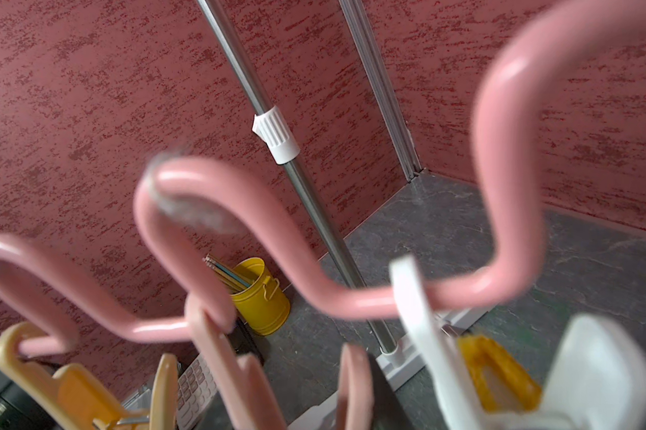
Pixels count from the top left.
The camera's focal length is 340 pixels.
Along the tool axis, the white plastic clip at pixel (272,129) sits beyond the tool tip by 25 centimetres.
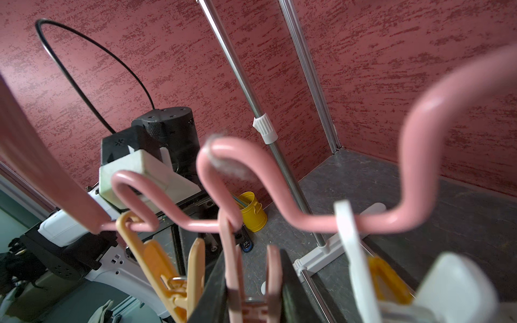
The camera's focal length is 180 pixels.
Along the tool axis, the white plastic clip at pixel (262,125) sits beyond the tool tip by 25 centimetres.
